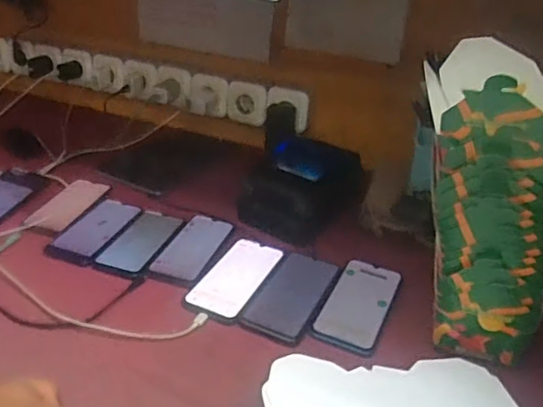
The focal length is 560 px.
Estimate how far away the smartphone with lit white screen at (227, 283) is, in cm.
76.5
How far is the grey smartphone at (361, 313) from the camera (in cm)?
72.6
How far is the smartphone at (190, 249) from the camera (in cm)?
82.5
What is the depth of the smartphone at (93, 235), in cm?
85.3
